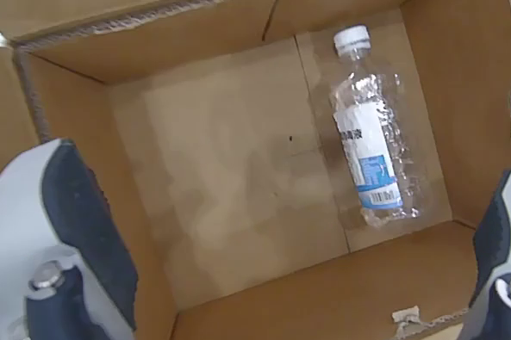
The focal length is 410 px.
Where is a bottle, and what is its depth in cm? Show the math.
Location: (369, 94)
Edges: (353, 27), (391, 220)
Size in pixels = sqrt((391 - 353)^2 + (220 - 27)^2) = 197 px
Physical size ≈ 17.2 cm
Distance from the camera = focal length * physical size / size in pixels = 410 * 17.2 / 197 = 35.8 cm
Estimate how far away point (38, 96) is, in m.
0.221
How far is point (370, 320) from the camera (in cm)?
28.1
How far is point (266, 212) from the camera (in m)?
0.397
